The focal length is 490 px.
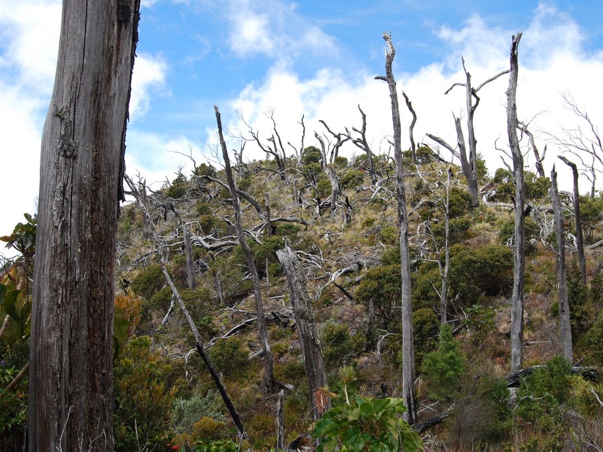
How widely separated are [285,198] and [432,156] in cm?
1067

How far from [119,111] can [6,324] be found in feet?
6.74

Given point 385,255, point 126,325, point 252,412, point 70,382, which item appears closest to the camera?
point 70,382

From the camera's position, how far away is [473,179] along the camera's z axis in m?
22.5

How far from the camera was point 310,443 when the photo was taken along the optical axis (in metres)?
8.44

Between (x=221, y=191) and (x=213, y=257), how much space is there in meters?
9.42

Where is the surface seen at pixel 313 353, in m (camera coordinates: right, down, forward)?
(0.17, 1.85, 7.12)

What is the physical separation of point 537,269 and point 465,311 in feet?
10.6

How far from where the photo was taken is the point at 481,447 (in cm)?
803

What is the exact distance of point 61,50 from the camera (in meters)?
3.14

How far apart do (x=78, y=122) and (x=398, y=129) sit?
871 cm

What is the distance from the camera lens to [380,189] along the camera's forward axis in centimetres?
2516

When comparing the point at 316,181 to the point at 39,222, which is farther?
the point at 316,181

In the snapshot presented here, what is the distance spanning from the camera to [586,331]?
465 inches

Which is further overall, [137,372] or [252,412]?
[252,412]

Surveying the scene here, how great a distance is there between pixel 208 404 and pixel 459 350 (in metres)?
6.30

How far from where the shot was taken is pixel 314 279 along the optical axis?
18.6 m

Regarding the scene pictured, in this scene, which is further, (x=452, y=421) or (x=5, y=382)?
(x=452, y=421)

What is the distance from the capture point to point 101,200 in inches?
118

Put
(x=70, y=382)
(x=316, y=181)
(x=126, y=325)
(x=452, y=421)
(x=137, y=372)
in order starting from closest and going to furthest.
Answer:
(x=70, y=382) → (x=126, y=325) → (x=137, y=372) → (x=452, y=421) → (x=316, y=181)

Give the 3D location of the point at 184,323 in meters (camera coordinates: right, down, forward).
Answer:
(-3.96, 3.31, 16.62)

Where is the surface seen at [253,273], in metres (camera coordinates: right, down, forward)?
(-1.26, 1.26, 12.99)

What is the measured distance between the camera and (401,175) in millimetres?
10620
